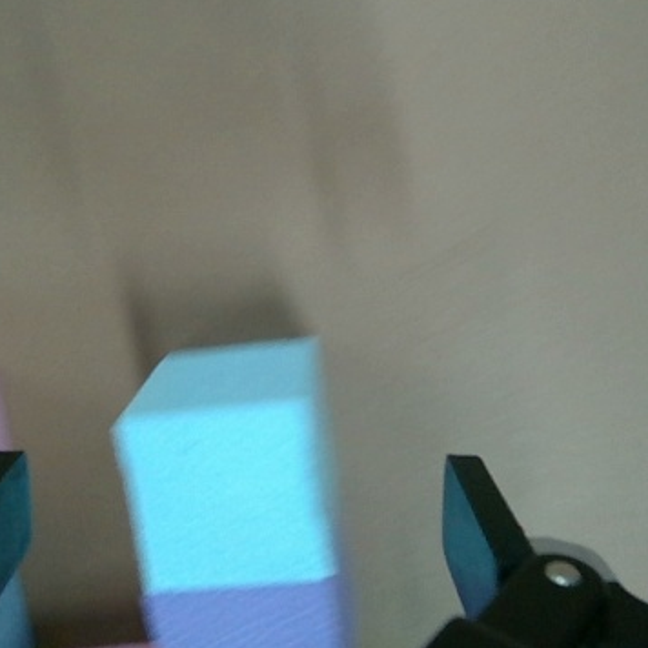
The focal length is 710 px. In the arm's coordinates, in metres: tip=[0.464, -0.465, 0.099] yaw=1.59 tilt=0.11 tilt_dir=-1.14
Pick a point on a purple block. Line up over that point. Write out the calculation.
Purple block: at (284, 619)
Going straight down, the gripper lands at: (257, 427)
Gap right in the picture ≈ 0.006 m
Gap up in the picture ≈ -0.065 m
Picture right, in the arm's axes = (cos(yaw), sin(yaw)) = (cos(1.59), sin(1.59)) = (-0.019, 1.000)
Picture up, in the arm's axes = (-sin(yaw), cos(yaw)) = (-1.000, -0.019)
Move = gap right * picture right + gap up * picture up = 0.006 * (-0.019, 1.000) + (-0.065) * (-1.000, -0.019) = (0.065, 0.007) m
New position = tip + move = (0.464, -0.465) + (0.065, 0.007) = (0.529, -0.458) m
Distance to move = sqrt(0.065^2 + 0.007^2) = 0.065 m
Lined up before the move (within 0.02 m)? 0.065 >= 0.02, so no
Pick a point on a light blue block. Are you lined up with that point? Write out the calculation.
Light blue block: at (224, 443)
Going straight down, the gripper lands at: (257, 427)
Gap right in the picture ≈ -0.010 m
Gap up in the picture ≈ -0.005 m
Picture right, in the arm's axes = (cos(yaw), sin(yaw)) = (cos(1.59), sin(1.59)) = (-0.019, 1.000)
Picture up, in the arm's axes = (-sin(yaw), cos(yaw)) = (-1.000, -0.019)
Move = gap right * picture right + gap up * picture up = -0.010 * (-0.019, 1.000) + (-0.005) * (-1.000, -0.019) = (0.005, -0.010) m
New position = tip + move = (0.464, -0.465) + (0.005, -0.010) = (0.469, -0.475) m
Distance to move = sqrt(0.005^2 + (-0.010)^2) = 0.011 m
Lined up (within 0.02 m)? 0.011 < 0.02, so yes
